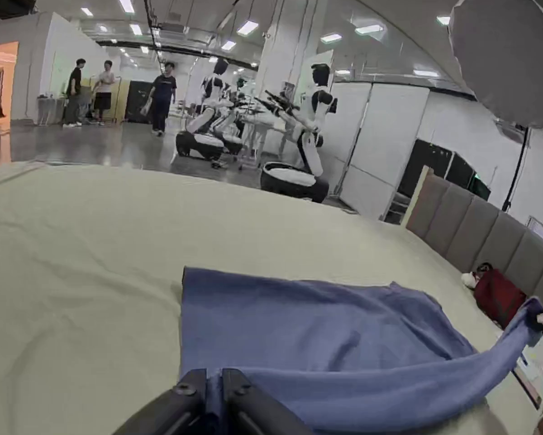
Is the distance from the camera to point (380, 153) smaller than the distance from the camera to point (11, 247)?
no
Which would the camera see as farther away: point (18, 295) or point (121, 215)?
point (121, 215)
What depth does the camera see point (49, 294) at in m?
0.235 meters
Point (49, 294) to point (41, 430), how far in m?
0.191 meters
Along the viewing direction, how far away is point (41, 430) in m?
0.097 meters
